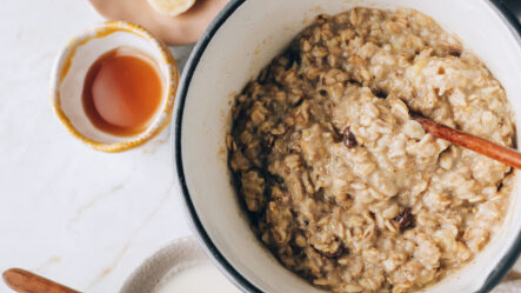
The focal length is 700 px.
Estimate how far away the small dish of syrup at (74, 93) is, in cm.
40.0
